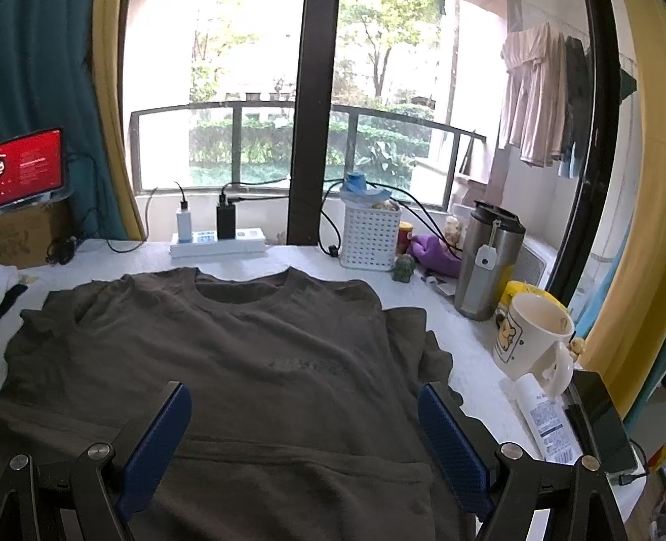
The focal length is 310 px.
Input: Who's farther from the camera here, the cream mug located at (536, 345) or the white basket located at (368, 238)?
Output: the white basket
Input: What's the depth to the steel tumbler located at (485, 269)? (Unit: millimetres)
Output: 390 mm
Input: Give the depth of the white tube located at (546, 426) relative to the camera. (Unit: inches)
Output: 9.2 in
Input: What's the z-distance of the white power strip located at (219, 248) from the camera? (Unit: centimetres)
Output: 56.6 cm
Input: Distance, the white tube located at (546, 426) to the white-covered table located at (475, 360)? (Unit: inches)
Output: 5.3 in
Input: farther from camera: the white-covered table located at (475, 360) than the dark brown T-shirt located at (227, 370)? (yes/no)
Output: yes
